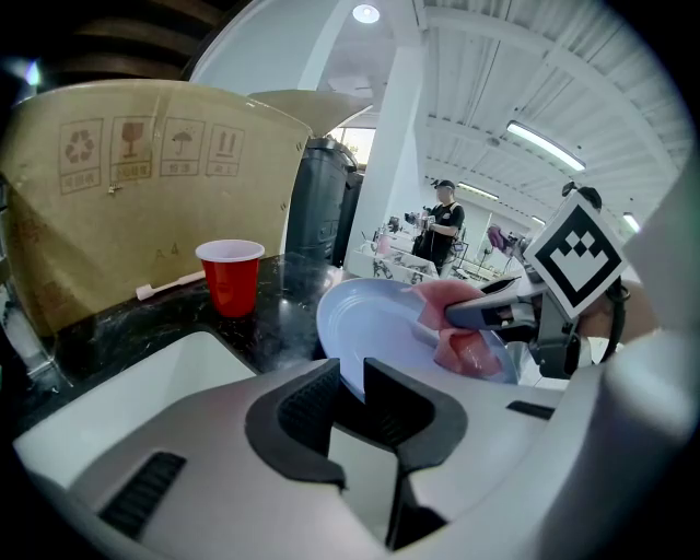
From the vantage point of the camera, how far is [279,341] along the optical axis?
0.161 m

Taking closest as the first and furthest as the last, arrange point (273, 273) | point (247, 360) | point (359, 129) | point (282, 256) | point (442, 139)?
point (247, 360)
point (273, 273)
point (282, 256)
point (442, 139)
point (359, 129)

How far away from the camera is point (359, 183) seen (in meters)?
1.362

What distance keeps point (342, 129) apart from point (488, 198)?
4.216 m

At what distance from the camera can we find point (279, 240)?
36.2 cm

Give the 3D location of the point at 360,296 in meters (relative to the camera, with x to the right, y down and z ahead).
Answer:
(0.014, 0.027, 0.264)

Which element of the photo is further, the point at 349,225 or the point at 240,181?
the point at 349,225

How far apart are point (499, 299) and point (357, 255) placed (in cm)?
71.8

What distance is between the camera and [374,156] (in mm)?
1093

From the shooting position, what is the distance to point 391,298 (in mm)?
291

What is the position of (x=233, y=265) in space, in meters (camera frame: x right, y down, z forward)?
(-0.115, -0.015, 0.141)

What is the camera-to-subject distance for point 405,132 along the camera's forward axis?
0.953 meters

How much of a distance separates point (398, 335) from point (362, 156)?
4.434 metres

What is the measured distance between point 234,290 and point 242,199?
0.557 feet

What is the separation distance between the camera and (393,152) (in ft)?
3.397

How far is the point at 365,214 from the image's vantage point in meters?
1.263

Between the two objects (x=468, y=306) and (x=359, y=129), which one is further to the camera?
(x=359, y=129)

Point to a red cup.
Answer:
(231, 277)
